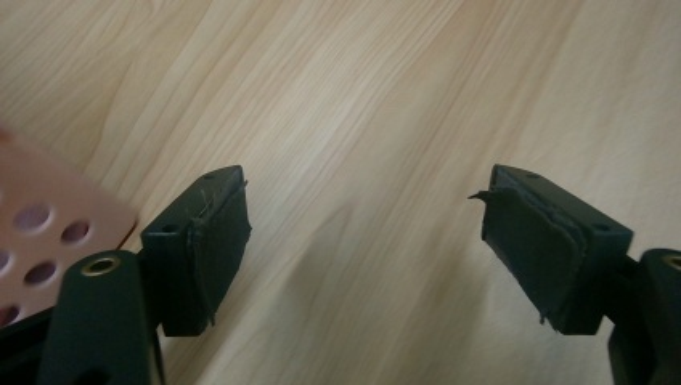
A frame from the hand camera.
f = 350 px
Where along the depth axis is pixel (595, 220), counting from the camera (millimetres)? 68 millimetres
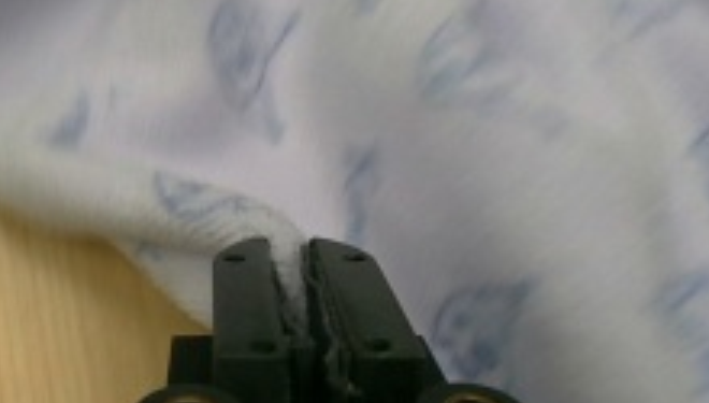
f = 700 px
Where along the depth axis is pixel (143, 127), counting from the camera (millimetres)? 137 millimetres
